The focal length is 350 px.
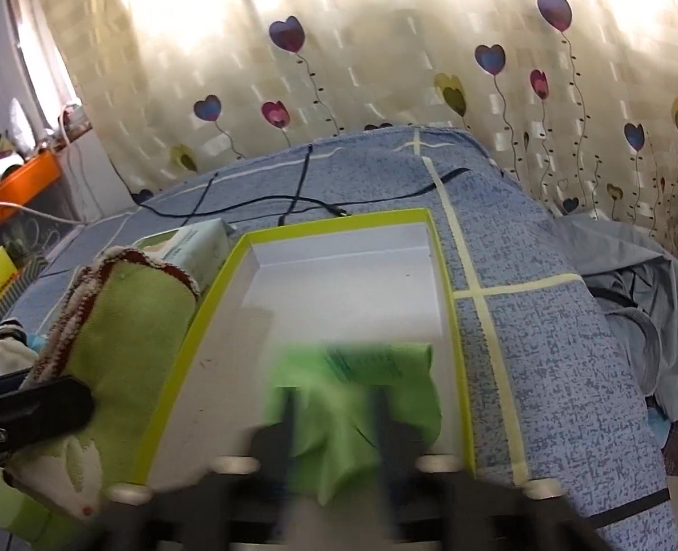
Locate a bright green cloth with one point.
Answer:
(361, 393)

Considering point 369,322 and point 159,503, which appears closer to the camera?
point 159,503

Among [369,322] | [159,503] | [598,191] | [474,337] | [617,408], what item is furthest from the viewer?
[598,191]

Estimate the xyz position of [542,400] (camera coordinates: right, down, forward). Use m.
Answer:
(0.104, 0.061, 0.148)

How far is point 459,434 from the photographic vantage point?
13.1 cm

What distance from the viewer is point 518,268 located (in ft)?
0.743

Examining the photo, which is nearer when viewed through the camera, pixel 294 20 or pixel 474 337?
pixel 474 337

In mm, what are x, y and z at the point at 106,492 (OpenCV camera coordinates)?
(-82, 74, 85)

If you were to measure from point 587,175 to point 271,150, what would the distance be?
0.573 m

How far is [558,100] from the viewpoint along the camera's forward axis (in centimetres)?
44.7

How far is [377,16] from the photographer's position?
411 millimetres

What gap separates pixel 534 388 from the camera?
15.6cm

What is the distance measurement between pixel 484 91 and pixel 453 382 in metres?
0.451

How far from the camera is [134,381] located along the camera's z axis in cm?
11.1

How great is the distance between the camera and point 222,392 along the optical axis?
199 millimetres

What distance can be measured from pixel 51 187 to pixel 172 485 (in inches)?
32.47

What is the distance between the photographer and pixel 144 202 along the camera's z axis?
2.024 feet

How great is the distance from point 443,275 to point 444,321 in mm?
27
